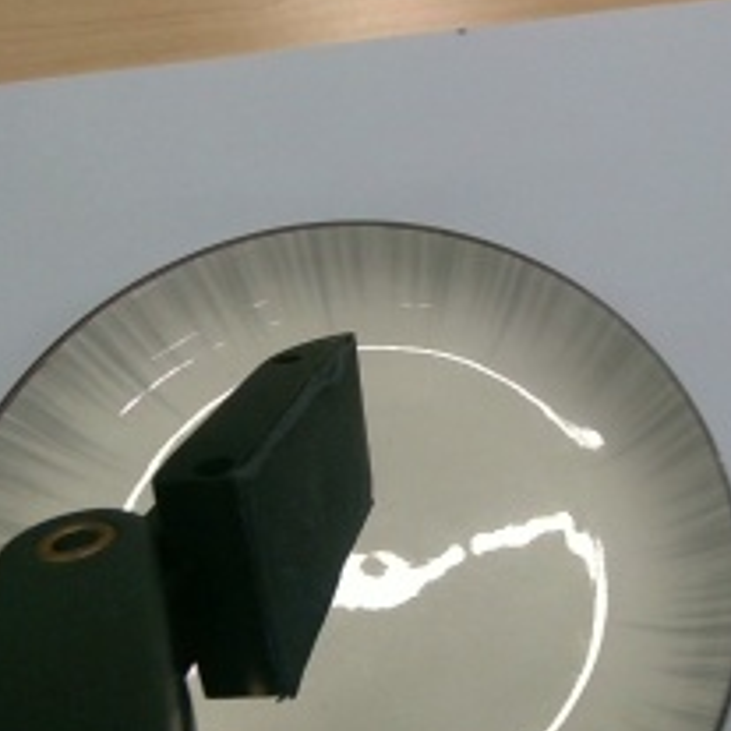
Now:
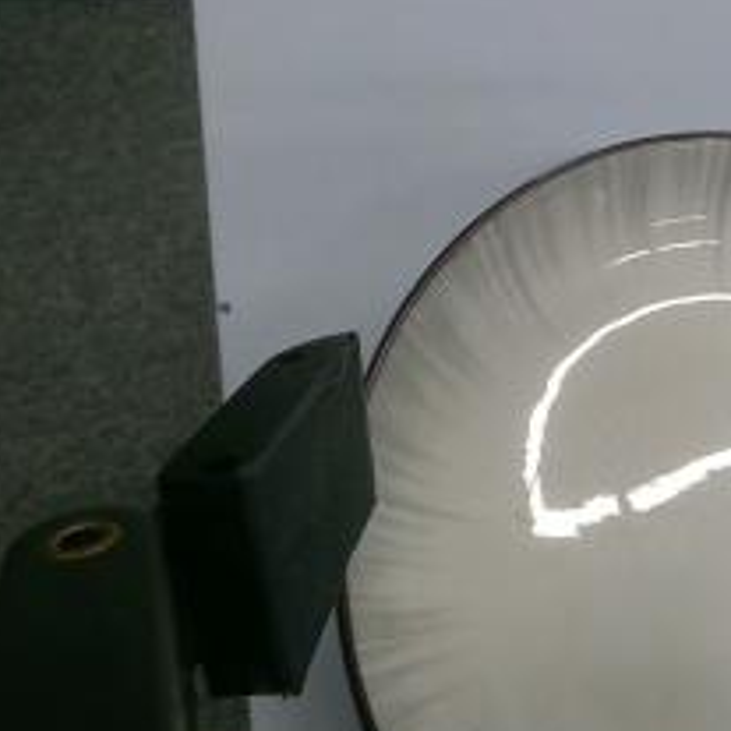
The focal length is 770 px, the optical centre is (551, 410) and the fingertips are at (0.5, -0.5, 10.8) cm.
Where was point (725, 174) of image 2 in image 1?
[314, 256]
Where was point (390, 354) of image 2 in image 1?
out of view
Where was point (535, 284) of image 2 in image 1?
[148, 372]
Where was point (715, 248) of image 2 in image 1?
[324, 316]
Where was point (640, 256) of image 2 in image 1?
[252, 334]
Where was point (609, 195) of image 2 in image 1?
[205, 290]
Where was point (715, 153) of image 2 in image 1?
[295, 242]
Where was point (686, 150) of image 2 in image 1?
[267, 243]
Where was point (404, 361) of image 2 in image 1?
out of view
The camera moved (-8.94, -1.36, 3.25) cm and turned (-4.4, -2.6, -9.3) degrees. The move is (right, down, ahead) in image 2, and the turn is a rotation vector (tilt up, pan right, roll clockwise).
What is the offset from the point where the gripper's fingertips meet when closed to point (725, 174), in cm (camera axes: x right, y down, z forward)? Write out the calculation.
In image 1: (314, 256)
Lens distortion: small
Corrected for the turn = (314, 256) rotated by (4.4, 2.6, 9.3) degrees = (380, 162)
Disparity in x = 380 − 725 = -345 px
Pixels from centre = 380 − 551 = -171 px
Depth = (focal length × move right − pixels from centre × move ahead) ÷ disparity = (770 × (-8.94) − (-171) × 3.25) ÷ (-345) = (-6883.8 − (-555.75)) ÷ (-345) = -6328.05 ÷ (-345) = 18.3 cm
Right of the camera = (x − centre x) × depth ÷ focal length = (725 − 551) × 18.3 ÷ 770 = 4.1 cm
Down from the camera = (y − centre y) × depth ÷ focal length = (174 − 410) × 18.3 ÷ 770 = -5.6 cm
Offset = (right, down, depth) − fingertips = (4.1, -5.6, 18.3) − (0.5, -0.5, 10.8) = (3.6, -5.1, 7.5) cm
Is that point where the fingertips would close? no
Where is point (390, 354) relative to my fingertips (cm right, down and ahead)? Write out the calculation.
In image 1: out of view, so can't triangulate
Depth by eye ≈ 14.5 cm
Right of the camera = (x − centre x) × depth ÷ focal length = (390 − 551) × 14.5 ÷ 770 = -3.0 cm
Down from the camera = (y − centre y) × depth ÷ focal length = (354 − 410) × 14.5 ÷ 770 = -1.1 cm
Offset = (right, down, depth) − fingertips = (-3.0, -1.1, 14.5) − (0.5, -0.5, 10.8) = (-3.5, -0.6, 3.7) cm
Is that point where the fingertips would close? no
